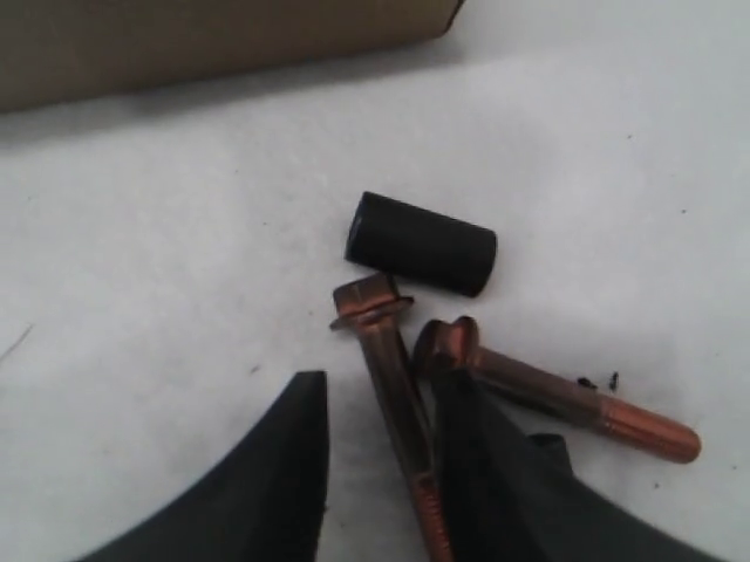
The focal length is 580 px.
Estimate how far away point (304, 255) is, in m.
0.146
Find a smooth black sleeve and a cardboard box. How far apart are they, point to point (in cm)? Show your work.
Smooth black sleeve: at (420, 244), depth ≈ 13.8 cm
Cardboard box: at (176, 35), depth ≈ 11.8 cm
Offset in the image plane ≈ 6.6 cm
Depth offset = 13.8 - 11.8 = 2.0 cm
Distance = √(offset in the image plane² + depth offset²) = √(6.6² + 2.0²) = 6.9 cm
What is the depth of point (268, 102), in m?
0.152
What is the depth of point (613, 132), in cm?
16.9
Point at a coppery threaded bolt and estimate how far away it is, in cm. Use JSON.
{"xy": [373, 307], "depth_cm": 13.5}
